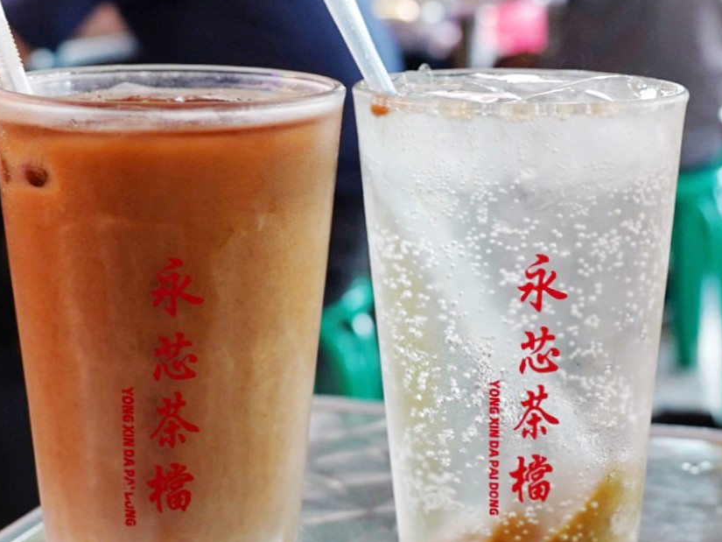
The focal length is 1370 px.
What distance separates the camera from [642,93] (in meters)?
0.57

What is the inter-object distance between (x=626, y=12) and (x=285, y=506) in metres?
2.71

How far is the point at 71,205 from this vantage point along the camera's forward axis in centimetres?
53

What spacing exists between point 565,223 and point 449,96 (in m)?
0.07

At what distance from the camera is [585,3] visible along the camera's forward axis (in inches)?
124

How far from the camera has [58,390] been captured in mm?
563

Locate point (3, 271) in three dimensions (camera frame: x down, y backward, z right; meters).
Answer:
(0.00, -2.13, -0.55)

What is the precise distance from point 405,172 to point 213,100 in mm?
92

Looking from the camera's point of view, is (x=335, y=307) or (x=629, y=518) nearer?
(x=629, y=518)

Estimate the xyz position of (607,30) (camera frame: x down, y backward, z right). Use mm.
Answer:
(-557, -3137, 571)

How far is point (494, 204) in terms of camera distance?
529 millimetres

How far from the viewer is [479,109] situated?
52 centimetres

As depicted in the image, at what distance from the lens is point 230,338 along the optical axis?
0.55 metres

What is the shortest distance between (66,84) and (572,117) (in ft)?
0.75

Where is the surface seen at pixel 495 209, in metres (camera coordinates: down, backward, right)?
(-0.02, -0.53, 0.05)

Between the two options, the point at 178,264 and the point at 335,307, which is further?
the point at 335,307

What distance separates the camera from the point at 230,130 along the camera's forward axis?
1.72ft

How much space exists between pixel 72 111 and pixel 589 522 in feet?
0.87

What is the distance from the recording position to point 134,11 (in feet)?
6.66

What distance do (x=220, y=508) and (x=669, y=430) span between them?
0.41m
